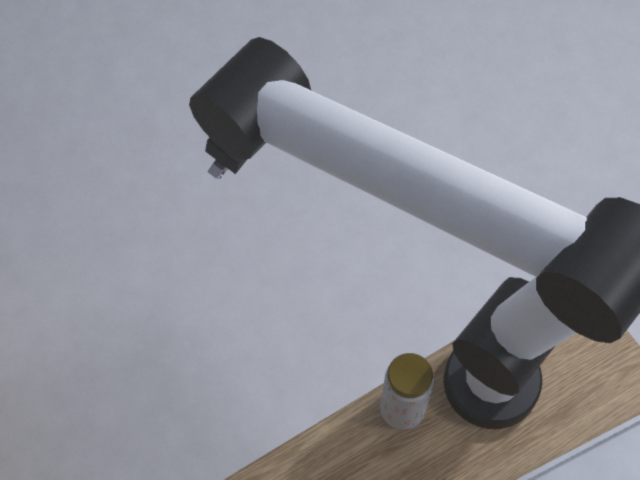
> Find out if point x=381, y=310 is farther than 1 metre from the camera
Yes.
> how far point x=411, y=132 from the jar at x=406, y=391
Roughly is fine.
Roughly 1.3 metres.
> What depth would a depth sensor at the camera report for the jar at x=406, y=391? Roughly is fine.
Roughly 1.6 metres.
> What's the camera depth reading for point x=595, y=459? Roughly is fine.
Roughly 1.7 metres.
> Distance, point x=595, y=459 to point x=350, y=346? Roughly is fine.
Roughly 1.0 metres.
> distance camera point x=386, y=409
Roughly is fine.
Roughly 1.7 metres.
